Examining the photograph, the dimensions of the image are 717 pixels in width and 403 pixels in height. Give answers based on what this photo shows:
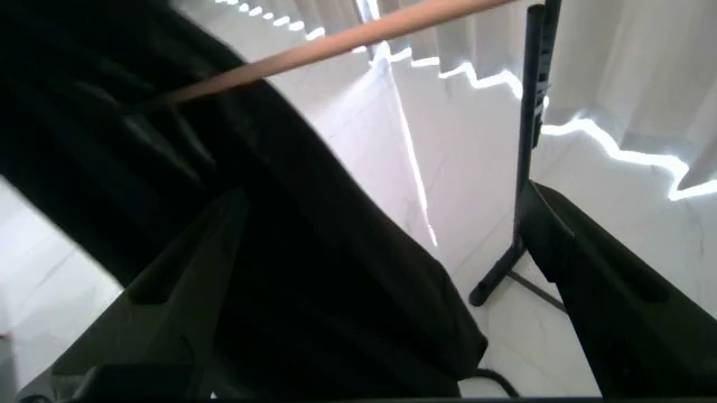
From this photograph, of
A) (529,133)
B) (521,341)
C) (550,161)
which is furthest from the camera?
(550,161)

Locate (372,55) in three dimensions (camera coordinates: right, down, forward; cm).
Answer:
(7.1, -71.5, 178.2)

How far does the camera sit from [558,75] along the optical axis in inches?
44.78

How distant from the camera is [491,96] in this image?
1.406 metres

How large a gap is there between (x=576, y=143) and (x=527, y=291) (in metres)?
0.556

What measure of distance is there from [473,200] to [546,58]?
688 millimetres

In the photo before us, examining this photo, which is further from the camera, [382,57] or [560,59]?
[382,57]

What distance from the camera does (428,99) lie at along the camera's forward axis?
4.972 feet

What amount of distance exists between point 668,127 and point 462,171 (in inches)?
23.40

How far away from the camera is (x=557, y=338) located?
92.7 centimetres

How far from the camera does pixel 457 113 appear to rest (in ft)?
4.677

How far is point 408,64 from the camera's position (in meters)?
1.669

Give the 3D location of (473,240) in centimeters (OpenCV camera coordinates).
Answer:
(36.4, 12.6, 113.9)

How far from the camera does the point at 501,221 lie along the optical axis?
114.3cm

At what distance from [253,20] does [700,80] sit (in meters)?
2.353

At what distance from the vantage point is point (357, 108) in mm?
1625

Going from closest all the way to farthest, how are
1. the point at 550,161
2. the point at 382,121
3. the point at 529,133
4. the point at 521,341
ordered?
the point at 529,133 < the point at 521,341 < the point at 550,161 < the point at 382,121

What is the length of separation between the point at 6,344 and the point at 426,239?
5.817 feet

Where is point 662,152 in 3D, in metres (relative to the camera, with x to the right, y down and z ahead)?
(0.919, -0.142, 1.078)

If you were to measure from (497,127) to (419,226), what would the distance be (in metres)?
0.487

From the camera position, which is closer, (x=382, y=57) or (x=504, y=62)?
(x=504, y=62)

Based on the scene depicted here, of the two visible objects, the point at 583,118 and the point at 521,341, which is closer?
the point at 521,341

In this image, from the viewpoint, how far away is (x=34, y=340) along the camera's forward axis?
1.419 m
